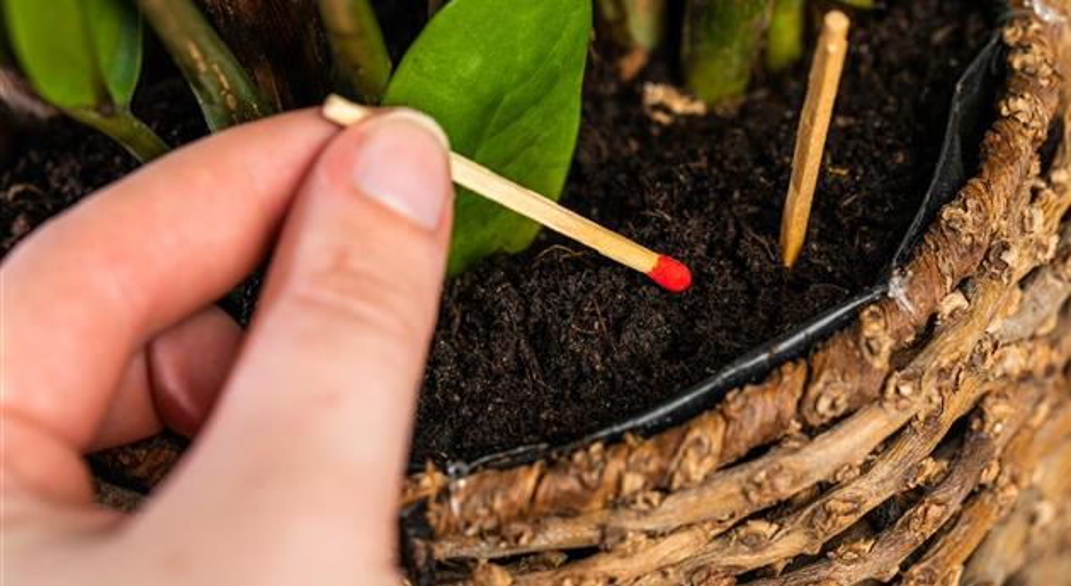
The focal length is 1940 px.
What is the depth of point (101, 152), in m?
0.27
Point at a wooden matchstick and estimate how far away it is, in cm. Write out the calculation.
Location: (541, 208)
Edge pixels: (323, 102), (691, 282)
Span in pixels = sqrt((691 - 323)^2 + (282 - 102)^2) = 410 px
Real span ≈ 4.6 cm
Distance = focal length * real span / span in pixels = 1940 * 4.6 / 410 = 21.8 cm
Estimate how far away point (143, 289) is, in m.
0.20
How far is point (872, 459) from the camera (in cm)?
22.7
